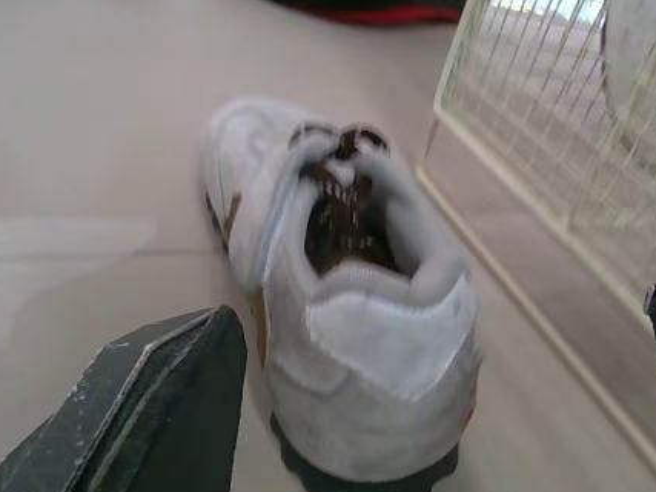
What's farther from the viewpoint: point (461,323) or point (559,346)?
Probably point (559,346).
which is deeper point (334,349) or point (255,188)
Point (255,188) is further.
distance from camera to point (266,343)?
163 mm, roughly.
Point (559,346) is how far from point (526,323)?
Roughly 15 mm.
